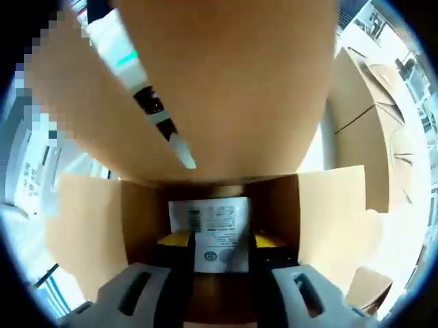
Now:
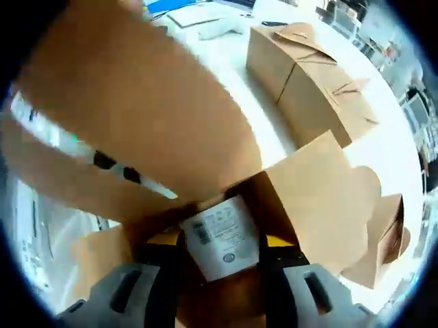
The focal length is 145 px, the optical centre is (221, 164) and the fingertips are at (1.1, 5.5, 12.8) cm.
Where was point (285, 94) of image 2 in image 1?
[349, 129]
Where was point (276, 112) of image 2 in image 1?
[332, 141]
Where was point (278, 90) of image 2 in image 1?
[344, 122]
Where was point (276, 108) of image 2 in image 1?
[334, 138]
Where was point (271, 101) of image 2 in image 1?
[332, 128]
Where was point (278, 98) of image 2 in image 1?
[340, 128]
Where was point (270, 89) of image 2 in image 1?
[337, 117]
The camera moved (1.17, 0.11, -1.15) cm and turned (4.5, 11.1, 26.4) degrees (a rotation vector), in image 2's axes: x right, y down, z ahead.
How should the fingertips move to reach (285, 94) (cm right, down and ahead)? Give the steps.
In image 1: (349, 129)
Lens distortion: too large to triangulate
Depth ≈ 14.9 cm
Right of the camera ≈ 7.8 cm
Down from the camera ≈ -8.6 cm
From the fingertips = (right, down, depth) − fingertips = (7.8, -8.6, 14.9) − (1.1, 5.5, 12.8) = (6.7, -14.1, 2.1) cm
Between the fingers? no
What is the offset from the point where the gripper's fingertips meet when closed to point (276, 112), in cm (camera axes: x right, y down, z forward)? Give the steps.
In image 1: (332, 141)
Lens distortion: too large to triangulate
Depth ≈ 18.1 cm
Right of the camera ≈ 7.5 cm
Down from the camera ≈ -7.3 cm
From the fingertips = (right, down, depth) − fingertips = (7.5, -7.3, 18.1) − (1.1, 5.5, 12.8) = (6.4, -12.8, 5.3) cm
Between the fingers? no
